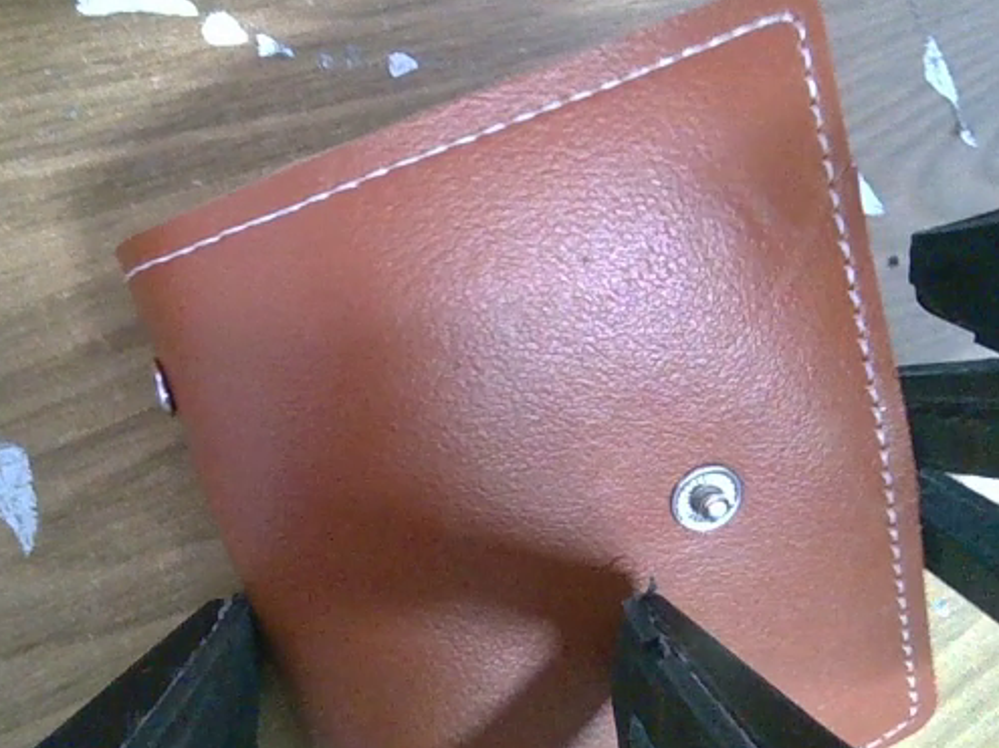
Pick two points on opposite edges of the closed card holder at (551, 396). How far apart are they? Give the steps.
Actual span ≈ 7.8 cm
Edges: (242, 579), (888, 341)
Span in the image = √((888 - 242)² + (579 - 341)²) = 688 px
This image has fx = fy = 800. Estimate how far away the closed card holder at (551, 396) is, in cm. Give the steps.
Depth = focal length · actual span / span in the image = 800 · 7.8 / 688 = 9.1 cm
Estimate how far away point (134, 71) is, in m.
0.094
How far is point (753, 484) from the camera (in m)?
0.091
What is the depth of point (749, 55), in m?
0.079
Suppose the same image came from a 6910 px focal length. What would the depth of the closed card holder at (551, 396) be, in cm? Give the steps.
Depth = focal length · actual span / span in the image = 6910 · 7.8 / 688 = 78.3 cm
